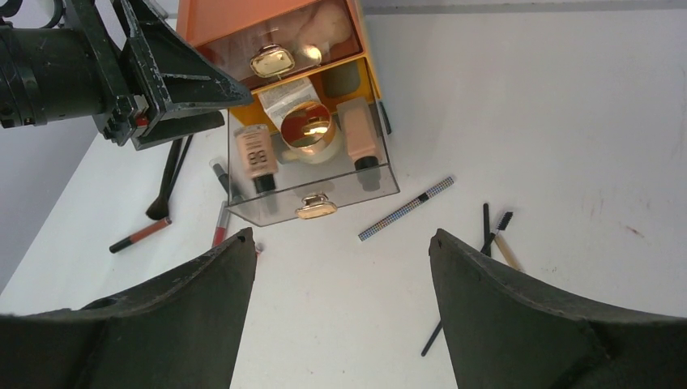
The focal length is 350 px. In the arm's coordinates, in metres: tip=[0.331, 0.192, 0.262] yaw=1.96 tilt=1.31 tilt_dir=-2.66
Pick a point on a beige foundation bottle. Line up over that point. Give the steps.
Beige foundation bottle: at (253, 142)
Going straight down, the gripper lands at: (418, 299)
Gap right in the image ≈ -0.140 m
Gap up in the image ≈ 0.148 m
Image right, in the arm's axes = (cos(yaw), sin(yaw)) = (cos(1.96), sin(1.96)) = (-0.379, 0.925)
Image up, in the arm's axes = (-sin(yaw), cos(yaw)) = (-0.925, -0.379)
Move = gap right × image right + gap up × image up = -0.140 × (-0.379, 0.925) + 0.148 × (-0.925, -0.379) = (-0.084, -0.186) m
Target = tip + move = (0.331, 0.192) + (-0.084, -0.186) = (0.247, 0.006) m
Distance to move = √((-0.084)² + (-0.186)²) = 0.204 m
Lined up before moving (within 0.02 m)? 0.204 ≥ 0.02, so no
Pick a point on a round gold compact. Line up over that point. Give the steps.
Round gold compact: at (311, 134)
Going straight down, the gripper lands at: (418, 299)
Gap right in the image ≈ -0.081 m
Gap up in the image ≈ 0.153 m
Image right, in the arm's axes = (cos(yaw), sin(yaw)) = (cos(1.96), sin(1.96)) = (-0.379, 0.925)
Image up, in the arm's axes = (-sin(yaw), cos(yaw)) = (-0.925, -0.379)
Move = gap right × image right + gap up × image up = -0.081 × (-0.379, 0.925) + 0.153 × (-0.925, -0.379) = (-0.111, -0.133) m
Target = tip + move = (0.331, 0.192) + (-0.111, -0.133) = (0.220, 0.059) m
Distance to move = √((-0.111)² + (-0.133)²) = 0.173 m
Lined up before moving (within 0.02 m)? 0.173 ≥ 0.02, so no
